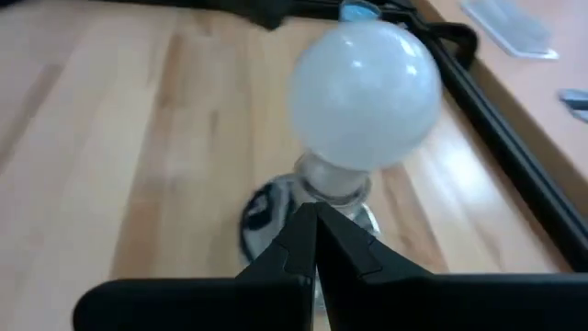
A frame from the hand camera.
Is the white globe inside 10 cm of the manipulator's finger tips?
Yes
